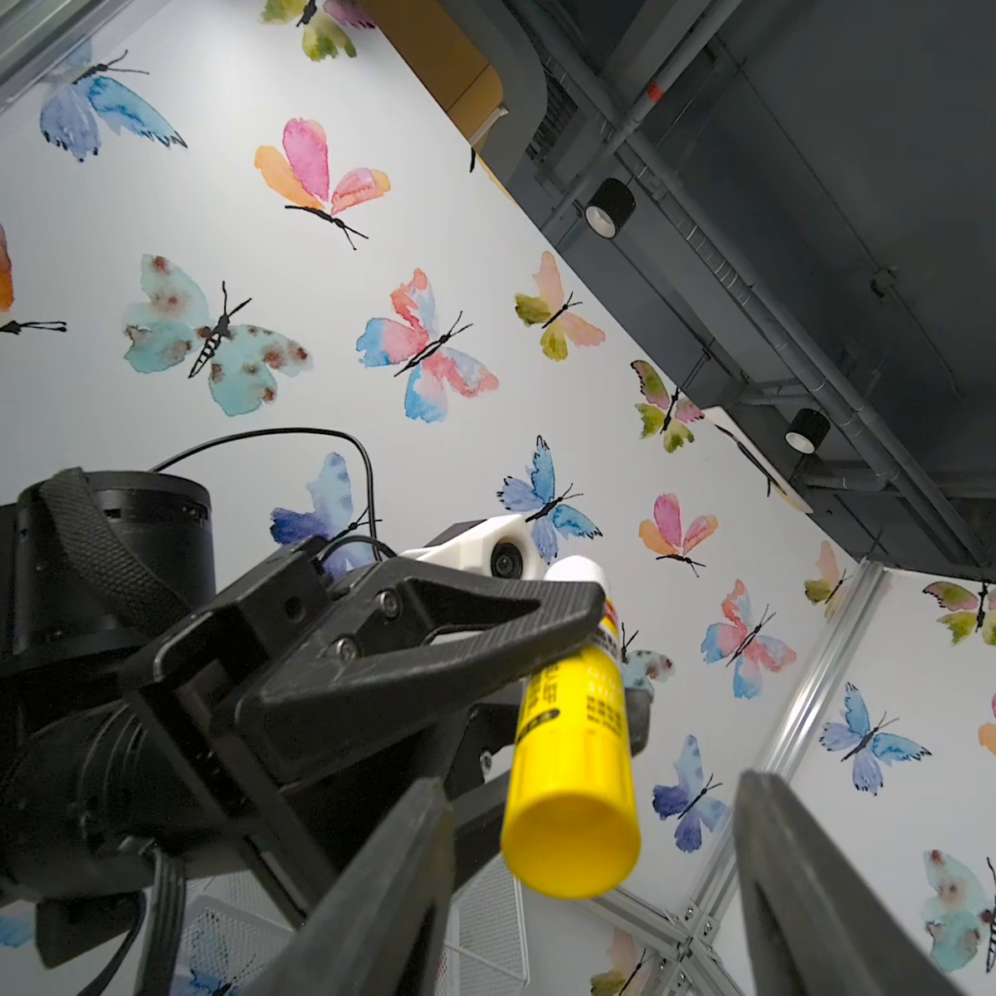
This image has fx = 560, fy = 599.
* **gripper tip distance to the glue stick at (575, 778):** 0.8 centimetres.
